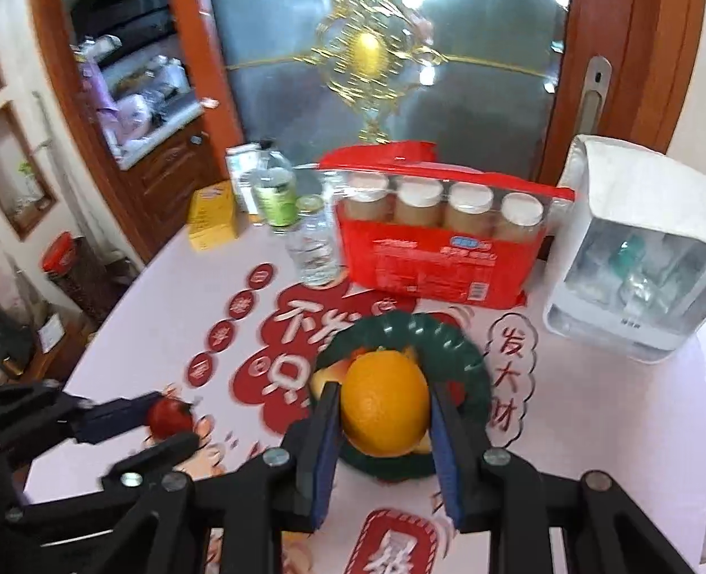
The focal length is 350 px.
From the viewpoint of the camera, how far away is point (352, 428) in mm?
102

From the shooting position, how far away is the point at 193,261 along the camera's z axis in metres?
0.673

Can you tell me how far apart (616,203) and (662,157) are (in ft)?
0.326

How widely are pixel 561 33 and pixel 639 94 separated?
136mm

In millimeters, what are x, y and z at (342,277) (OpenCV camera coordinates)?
(-18, -15, 593)

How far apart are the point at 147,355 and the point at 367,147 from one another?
504 mm

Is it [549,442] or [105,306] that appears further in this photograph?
[105,306]

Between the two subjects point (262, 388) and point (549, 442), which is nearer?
point (549, 442)

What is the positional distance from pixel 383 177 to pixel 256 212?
0.366m

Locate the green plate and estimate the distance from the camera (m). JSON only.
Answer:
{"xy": [468, 359], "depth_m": 0.441}

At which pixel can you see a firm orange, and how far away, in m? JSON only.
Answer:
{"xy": [384, 401], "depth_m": 0.099}

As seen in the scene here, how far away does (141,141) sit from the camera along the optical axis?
1.201 m

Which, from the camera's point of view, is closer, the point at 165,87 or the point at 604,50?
the point at 604,50

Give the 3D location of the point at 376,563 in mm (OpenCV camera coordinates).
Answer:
(20, 321, 305)

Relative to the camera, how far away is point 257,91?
1.933 ft

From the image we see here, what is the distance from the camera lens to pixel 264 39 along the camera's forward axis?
0.490 m

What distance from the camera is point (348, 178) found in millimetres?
430

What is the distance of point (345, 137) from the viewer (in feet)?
1.986

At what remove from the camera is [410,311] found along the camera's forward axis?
53.2 cm
